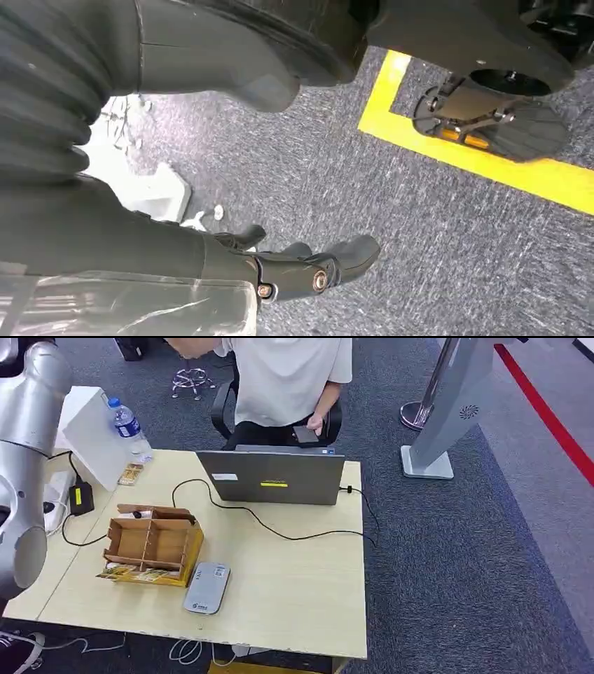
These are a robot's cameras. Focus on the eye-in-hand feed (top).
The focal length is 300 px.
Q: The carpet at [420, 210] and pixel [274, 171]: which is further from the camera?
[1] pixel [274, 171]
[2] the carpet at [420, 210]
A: 1
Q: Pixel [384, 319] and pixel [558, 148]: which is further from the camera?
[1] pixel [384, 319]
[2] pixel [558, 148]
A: 1
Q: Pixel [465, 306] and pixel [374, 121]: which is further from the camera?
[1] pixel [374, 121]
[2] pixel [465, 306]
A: 1
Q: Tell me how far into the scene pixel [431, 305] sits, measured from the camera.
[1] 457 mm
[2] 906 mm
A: 1
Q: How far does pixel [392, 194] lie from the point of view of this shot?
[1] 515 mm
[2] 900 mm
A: 1
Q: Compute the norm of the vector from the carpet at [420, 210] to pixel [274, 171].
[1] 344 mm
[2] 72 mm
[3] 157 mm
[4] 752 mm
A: 1
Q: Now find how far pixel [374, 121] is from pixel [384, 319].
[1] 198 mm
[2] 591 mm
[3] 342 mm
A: 3
